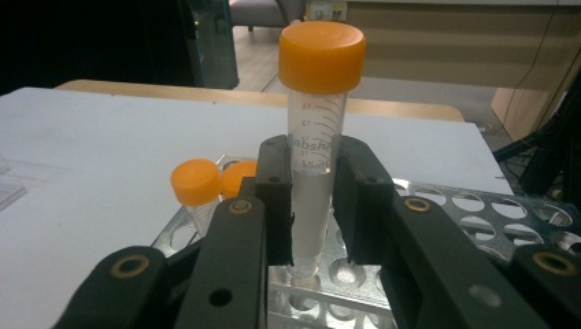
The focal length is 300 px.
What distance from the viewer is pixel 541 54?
1.256 metres

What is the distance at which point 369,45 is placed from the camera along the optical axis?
145.1cm

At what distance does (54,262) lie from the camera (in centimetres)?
24.9

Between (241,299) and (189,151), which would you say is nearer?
(241,299)

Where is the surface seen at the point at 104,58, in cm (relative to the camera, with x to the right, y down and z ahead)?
(-84.6, -48.5, 135.1)

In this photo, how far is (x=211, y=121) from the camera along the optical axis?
0.446m

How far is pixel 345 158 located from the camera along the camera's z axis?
85mm

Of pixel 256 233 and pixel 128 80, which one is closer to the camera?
pixel 256 233

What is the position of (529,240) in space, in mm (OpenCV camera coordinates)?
(134, 43, 165)

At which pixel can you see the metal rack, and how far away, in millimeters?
(472, 211), 184 millimeters

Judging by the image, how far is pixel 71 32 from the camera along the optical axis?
1.228 metres

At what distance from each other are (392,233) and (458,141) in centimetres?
36.9

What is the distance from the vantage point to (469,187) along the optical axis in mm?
313

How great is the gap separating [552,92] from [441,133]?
4.463ft

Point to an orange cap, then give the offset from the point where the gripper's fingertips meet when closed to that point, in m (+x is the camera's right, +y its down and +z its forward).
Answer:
[321, 61], offset (-0.003, -0.027, -0.054)

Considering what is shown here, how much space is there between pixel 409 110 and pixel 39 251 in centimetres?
51.2

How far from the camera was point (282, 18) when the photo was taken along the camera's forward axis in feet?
11.190

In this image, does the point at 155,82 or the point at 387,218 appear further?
the point at 155,82

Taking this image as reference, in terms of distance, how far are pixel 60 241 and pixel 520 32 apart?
1.650 m
